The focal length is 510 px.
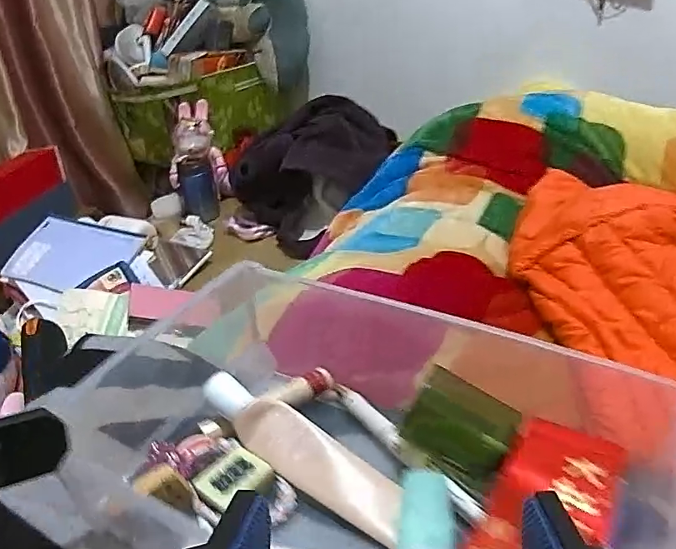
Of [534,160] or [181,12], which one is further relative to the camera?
[181,12]

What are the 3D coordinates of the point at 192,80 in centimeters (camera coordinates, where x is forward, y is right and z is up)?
(159.1, -48.5, 66.0)

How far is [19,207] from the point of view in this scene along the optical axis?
96.8 cm

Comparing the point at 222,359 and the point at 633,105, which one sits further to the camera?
the point at 633,105

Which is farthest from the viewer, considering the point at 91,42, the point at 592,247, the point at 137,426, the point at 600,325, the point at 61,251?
the point at 91,42

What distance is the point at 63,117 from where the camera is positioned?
1.603 m

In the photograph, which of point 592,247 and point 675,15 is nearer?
point 592,247

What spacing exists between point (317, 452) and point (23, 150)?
1769mm

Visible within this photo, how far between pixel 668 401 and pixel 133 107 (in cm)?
195.2

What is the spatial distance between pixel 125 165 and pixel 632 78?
70.00 inches

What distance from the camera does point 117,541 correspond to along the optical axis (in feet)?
0.720

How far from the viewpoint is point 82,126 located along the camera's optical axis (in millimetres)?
1666

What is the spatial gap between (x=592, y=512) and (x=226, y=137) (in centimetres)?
165.6

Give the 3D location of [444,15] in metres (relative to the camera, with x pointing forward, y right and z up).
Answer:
(1.540, 0.323, 0.880)

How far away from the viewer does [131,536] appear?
0.201 metres

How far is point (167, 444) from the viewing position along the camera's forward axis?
0.263 m

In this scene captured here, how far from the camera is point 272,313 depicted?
1.025 feet

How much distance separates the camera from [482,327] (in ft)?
0.797

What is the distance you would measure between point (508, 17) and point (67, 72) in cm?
148.0

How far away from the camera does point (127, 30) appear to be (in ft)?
5.882

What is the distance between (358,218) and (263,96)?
115.2 cm

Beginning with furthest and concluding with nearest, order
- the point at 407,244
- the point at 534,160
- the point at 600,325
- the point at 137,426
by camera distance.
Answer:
the point at 534,160, the point at 407,244, the point at 600,325, the point at 137,426

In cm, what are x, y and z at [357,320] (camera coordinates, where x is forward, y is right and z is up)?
(28.0, 1.0, -2.5)
